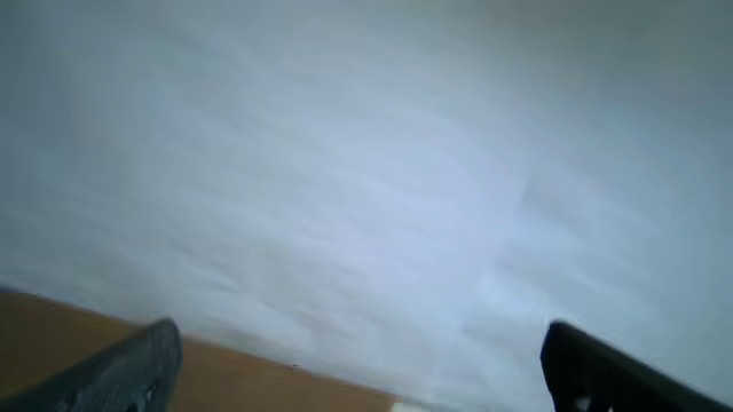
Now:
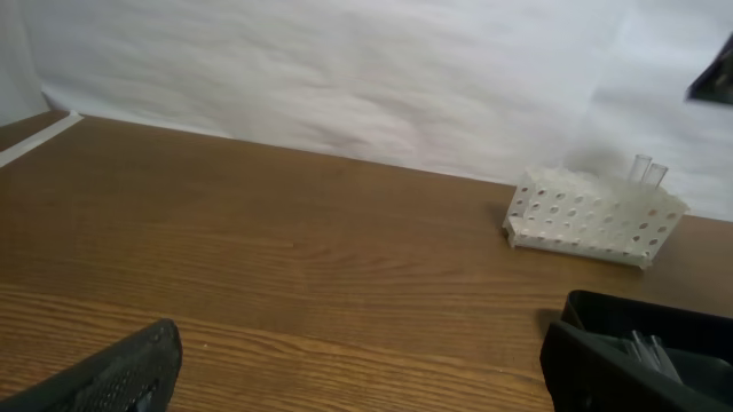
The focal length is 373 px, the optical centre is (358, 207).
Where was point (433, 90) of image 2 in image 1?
[331, 307]
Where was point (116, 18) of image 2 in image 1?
[48, 206]
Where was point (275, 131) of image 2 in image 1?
[181, 321]
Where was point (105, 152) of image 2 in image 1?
out of view
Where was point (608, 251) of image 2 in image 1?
out of view
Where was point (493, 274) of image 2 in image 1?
out of view
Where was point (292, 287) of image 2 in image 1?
out of view
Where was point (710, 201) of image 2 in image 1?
out of view
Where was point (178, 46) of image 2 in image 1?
[103, 238]
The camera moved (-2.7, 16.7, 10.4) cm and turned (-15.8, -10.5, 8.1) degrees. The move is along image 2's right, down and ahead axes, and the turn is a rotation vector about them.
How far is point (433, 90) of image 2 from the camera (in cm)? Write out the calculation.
Match in image 1: (331, 307)
Lens distortion: small
Without the rotation = (331, 307) rotated by (15.8, 10.5, -8.1) degrees = (406, 200)
Disparity in y = 200 - 90 = 110 px
Pixels from centre = 200 - 207 = -7 px
Depth = (focal length · move down - pixels from centre · move ahead) / disparity = (373 · 16.7 - (-7) · 10.4) / 110 = (6229.1 - (-72.8)) / 110 = 6301.9 / 110 = 57.3 cm
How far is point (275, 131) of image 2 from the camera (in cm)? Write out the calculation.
Match in image 1: (181, 321)
Lens distortion: small
Without the rotation = (181, 321) rotated by (15.8, 10.5, -8.1) degrees = (274, 228)
Disparity in y = 228 - 131 = 97 px
Pixels from centre = 228 - 207 = 21 px
Depth = (focal length · move down - pixels from centre · move ahead) / disparity = (373 · 16.7 - 21 · 10.4) / 97 = (6229.1 - 218.4) / 97 = 6010.7 / 97 = 62.0 cm
